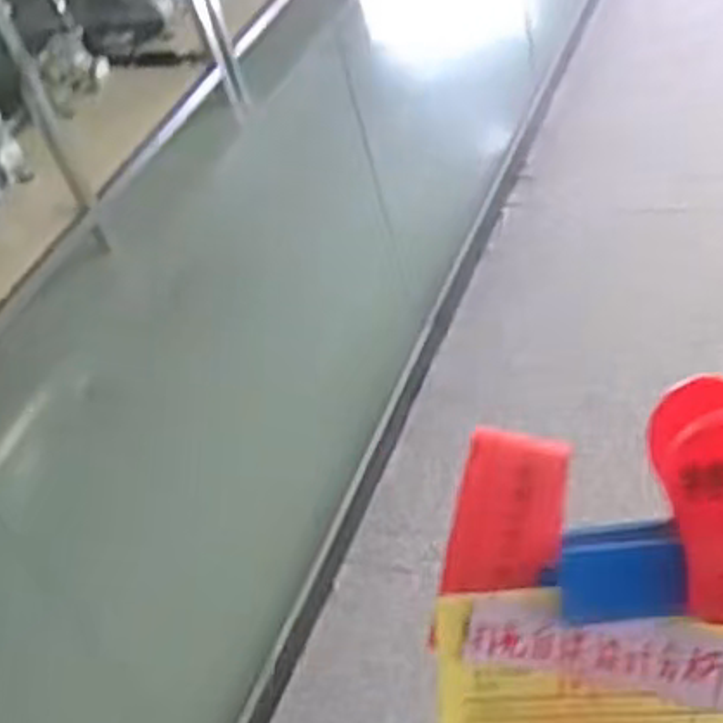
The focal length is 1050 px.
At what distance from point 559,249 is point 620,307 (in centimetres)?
23.9

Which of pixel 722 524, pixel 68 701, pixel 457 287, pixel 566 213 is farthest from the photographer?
pixel 566 213

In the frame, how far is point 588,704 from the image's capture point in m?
0.27

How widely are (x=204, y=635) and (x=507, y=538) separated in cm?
155.3

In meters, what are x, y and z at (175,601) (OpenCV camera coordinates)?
(-0.306, 0.395, 1.747)

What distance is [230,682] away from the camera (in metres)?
1.71

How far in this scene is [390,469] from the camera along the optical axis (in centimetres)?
200.4

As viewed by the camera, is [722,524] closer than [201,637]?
Yes

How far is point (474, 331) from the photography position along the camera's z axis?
2.38 metres

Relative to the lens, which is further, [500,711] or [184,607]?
[184,607]

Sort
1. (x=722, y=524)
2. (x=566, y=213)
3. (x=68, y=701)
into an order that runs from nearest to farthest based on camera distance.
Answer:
(x=722, y=524) → (x=68, y=701) → (x=566, y=213)

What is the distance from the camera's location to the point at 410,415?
6.988ft

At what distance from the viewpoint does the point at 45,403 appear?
8.428 feet

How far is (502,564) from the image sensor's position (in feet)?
0.87

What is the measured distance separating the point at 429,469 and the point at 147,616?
60.5cm

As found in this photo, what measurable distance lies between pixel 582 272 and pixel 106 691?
56.74 inches

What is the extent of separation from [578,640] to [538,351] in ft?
6.81

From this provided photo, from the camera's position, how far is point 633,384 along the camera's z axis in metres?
2.02

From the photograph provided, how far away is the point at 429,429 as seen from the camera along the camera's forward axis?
2.10 meters

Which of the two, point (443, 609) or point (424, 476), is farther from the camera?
point (424, 476)

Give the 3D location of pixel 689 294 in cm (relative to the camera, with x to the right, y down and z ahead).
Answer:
(75.7, -15.5, 238.2)

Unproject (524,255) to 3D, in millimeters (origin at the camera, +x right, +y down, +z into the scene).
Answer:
(396, -258, 2522)

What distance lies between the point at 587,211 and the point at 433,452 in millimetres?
877
